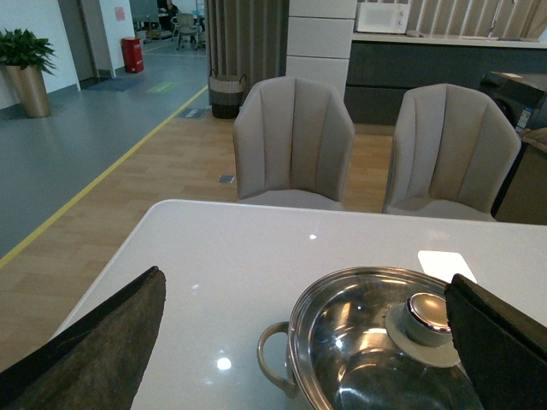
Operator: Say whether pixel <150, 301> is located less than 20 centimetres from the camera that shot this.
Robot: yes
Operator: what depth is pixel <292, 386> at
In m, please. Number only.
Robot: 0.331
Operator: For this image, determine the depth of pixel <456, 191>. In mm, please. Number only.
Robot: 1483
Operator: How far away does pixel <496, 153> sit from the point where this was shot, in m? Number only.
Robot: 1.326
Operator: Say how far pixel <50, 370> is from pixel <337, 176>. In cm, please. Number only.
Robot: 142.0
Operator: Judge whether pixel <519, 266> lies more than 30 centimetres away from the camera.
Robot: yes
